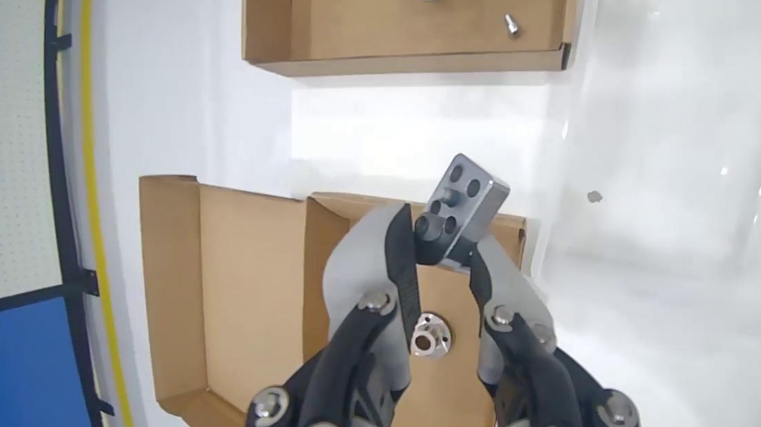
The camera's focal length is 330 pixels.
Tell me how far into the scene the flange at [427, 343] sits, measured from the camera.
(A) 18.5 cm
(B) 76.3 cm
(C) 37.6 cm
C
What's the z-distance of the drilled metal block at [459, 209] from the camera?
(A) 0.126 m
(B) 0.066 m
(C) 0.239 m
A
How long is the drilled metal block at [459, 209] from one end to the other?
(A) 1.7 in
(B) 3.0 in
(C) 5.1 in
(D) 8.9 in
A
